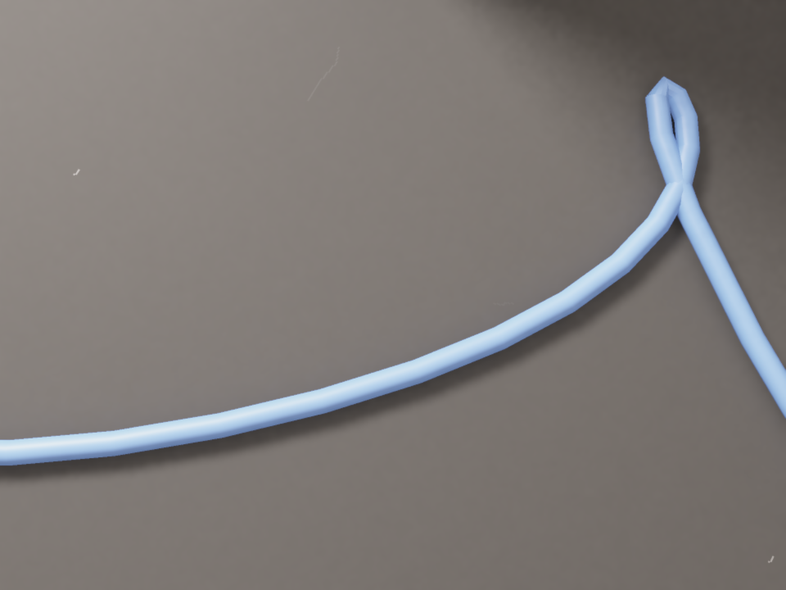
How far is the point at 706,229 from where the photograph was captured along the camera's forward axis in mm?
246

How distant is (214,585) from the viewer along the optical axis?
8.94 inches

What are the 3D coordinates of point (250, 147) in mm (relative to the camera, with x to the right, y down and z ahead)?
(-33, -34, 248)

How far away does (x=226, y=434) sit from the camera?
230 mm

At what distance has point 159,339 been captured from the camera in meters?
0.237

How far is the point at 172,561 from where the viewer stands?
0.227 m

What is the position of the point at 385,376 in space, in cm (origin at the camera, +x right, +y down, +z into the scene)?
(-0.2, 1.8, 23.3)

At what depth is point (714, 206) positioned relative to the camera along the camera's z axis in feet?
0.829

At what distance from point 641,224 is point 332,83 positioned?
0.264 ft

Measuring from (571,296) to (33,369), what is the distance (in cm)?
12.1

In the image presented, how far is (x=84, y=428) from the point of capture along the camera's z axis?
0.232 meters

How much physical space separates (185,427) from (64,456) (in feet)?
0.086

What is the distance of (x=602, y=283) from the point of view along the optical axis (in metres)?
0.241

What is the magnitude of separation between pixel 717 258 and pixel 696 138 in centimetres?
3.0

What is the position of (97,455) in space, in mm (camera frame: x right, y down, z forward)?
(-63, 34, 227)

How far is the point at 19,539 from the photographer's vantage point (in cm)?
22.6

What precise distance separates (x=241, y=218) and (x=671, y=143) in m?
0.102

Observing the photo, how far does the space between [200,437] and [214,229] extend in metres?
0.048
